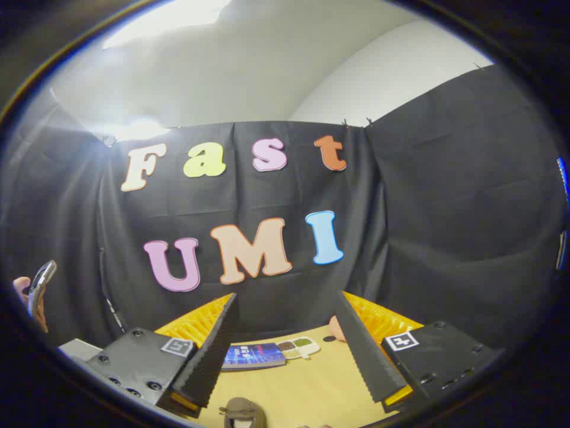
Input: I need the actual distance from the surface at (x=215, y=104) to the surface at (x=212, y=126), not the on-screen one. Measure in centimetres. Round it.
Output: 190 cm
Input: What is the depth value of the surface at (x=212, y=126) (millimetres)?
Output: 1063 mm
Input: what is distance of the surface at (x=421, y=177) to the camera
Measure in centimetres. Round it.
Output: 76 cm
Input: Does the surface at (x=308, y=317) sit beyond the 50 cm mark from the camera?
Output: Yes
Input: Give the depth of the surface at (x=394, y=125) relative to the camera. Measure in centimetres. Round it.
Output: 89 cm
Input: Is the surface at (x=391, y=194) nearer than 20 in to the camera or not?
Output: No
